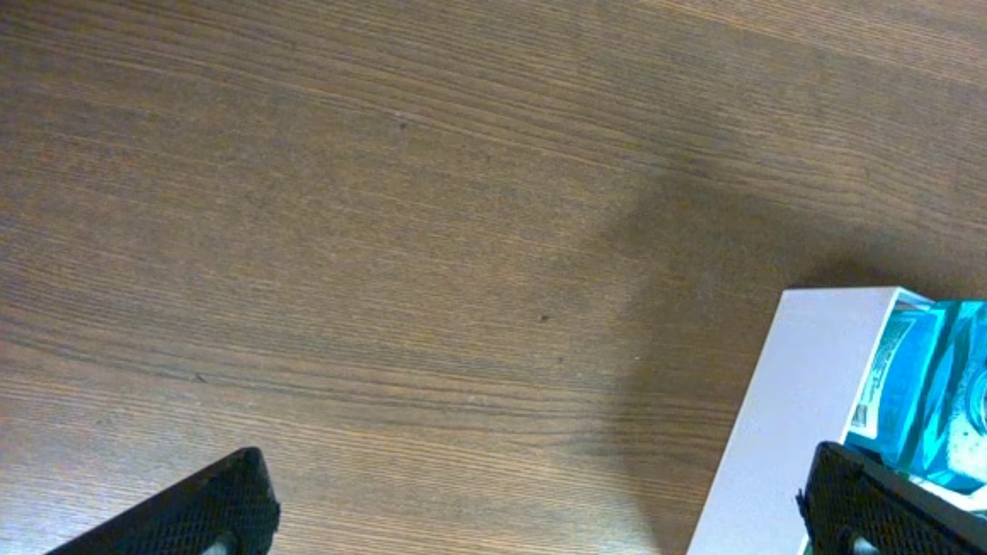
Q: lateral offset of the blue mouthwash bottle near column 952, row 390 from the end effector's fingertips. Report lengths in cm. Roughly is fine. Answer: Right by 16 cm.
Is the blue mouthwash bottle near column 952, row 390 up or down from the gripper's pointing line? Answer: Down.
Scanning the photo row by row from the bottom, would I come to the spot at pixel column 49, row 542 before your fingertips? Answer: Yes.
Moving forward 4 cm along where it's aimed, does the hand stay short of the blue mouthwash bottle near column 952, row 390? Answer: Yes.
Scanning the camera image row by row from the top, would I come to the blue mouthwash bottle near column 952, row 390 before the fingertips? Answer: Yes.
